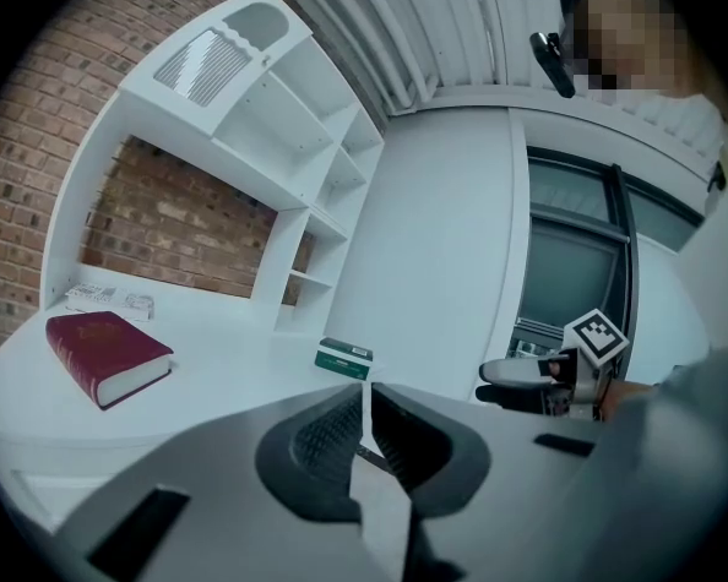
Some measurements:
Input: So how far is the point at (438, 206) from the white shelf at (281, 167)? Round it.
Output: About 0.86 meters
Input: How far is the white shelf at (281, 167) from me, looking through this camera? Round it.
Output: About 0.72 meters
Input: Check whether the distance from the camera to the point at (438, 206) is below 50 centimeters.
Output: No
